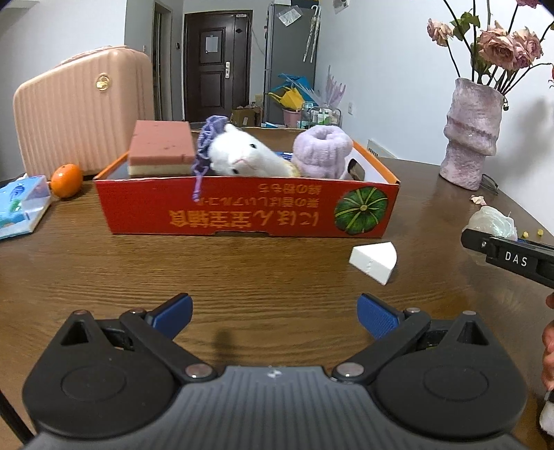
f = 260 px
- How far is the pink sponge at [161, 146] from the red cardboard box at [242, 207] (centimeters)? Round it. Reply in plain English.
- Around 11 centimeters.
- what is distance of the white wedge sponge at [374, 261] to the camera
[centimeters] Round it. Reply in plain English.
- It's 22 centimeters away.
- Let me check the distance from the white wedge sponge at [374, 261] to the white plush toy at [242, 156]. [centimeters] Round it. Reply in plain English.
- Straight line: 15 centimeters.
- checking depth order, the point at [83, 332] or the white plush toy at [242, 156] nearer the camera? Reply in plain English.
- The point at [83, 332] is closest.
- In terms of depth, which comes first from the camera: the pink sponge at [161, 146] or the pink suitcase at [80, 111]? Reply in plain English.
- The closer one is the pink sponge.
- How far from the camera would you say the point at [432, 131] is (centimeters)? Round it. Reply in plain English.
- About 82 centimeters.
